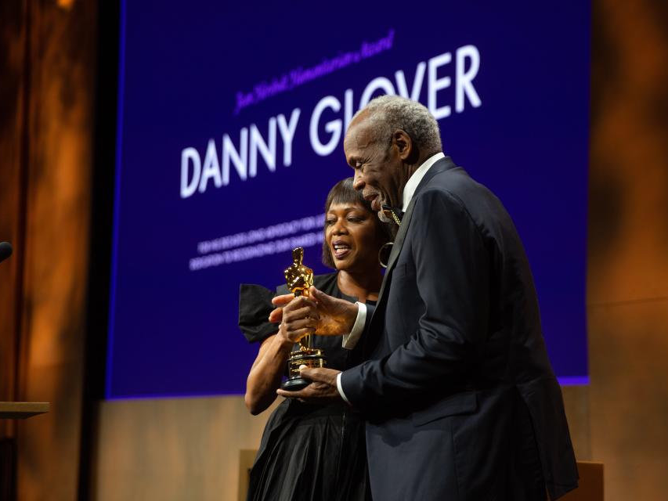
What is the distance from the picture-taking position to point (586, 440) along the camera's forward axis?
10.2ft

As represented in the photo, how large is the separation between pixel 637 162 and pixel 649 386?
2.43ft

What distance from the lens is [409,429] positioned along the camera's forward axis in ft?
5.91

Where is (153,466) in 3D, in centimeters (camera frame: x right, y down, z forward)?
(-110, 131, 545)

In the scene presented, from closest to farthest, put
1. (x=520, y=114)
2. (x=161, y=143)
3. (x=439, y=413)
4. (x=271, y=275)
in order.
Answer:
(x=439, y=413) → (x=520, y=114) → (x=271, y=275) → (x=161, y=143)

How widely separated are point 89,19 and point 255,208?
2.31 meters

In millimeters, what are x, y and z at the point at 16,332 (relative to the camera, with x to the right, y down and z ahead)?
(-2289, 589, 6462)

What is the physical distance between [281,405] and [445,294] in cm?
90

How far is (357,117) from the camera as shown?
2.11 metres

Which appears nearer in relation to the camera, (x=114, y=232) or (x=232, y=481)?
(x=232, y=481)

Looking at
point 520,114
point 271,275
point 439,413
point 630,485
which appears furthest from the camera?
point 271,275

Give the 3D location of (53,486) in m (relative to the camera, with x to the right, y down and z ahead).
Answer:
(-1.86, 1.57, 5.96)

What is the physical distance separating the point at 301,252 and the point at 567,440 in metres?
0.85

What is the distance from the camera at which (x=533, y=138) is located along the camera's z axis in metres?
3.39

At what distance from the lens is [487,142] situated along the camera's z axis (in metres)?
3.59

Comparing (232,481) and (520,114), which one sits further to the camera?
(232,481)

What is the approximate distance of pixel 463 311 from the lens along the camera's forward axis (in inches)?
68.0

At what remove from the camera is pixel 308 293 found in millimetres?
2134

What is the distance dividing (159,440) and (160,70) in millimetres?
2326

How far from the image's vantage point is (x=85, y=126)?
612cm

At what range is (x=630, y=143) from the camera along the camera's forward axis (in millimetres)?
3046

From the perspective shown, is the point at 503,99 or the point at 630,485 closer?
the point at 630,485

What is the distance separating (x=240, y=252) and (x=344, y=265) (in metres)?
2.37
